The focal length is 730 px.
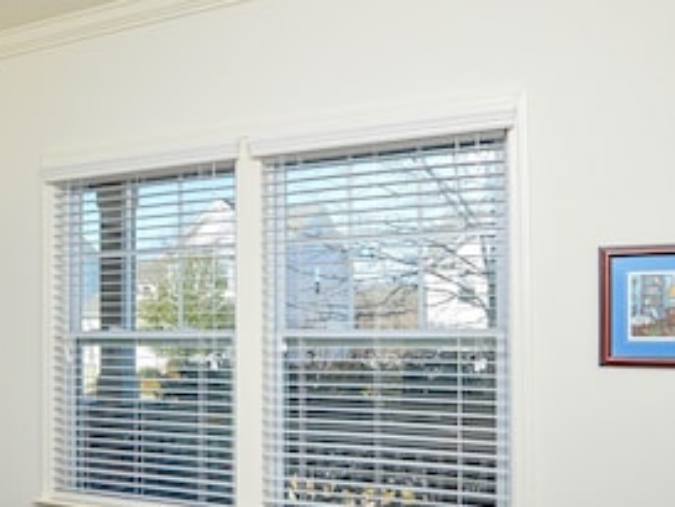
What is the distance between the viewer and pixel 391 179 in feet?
9.67

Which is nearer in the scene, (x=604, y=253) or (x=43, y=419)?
(x=604, y=253)

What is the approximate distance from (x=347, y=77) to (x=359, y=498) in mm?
1662

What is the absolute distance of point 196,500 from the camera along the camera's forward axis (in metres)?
3.07

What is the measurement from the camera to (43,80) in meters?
3.50

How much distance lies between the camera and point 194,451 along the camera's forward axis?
311 centimetres

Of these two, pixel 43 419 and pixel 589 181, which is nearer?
pixel 589 181

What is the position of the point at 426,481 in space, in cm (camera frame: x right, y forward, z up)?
(33, 279, -87)

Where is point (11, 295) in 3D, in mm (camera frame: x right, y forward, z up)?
(-1628, 3438, -205)

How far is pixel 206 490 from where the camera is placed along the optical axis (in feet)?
10.1

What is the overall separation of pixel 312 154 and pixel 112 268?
110cm

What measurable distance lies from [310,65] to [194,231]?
2.78 feet

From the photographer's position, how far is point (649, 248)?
261 centimetres

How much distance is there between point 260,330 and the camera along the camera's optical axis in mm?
3021

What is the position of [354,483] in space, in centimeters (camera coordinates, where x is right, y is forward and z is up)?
(6, 287, -91)

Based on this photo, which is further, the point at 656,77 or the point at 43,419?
the point at 43,419

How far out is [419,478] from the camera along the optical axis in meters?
2.80

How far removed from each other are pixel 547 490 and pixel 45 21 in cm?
300

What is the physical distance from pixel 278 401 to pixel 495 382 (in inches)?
33.9

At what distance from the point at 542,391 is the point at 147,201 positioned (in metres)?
1.86

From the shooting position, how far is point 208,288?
316cm
